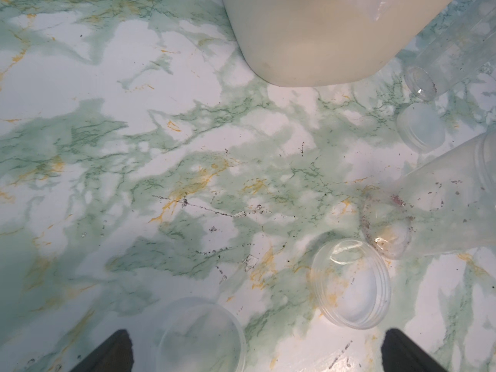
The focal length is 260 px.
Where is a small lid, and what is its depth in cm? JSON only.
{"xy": [421, 128], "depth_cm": 29.7}
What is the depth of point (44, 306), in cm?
15.2
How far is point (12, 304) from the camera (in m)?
0.148
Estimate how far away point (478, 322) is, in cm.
25.1
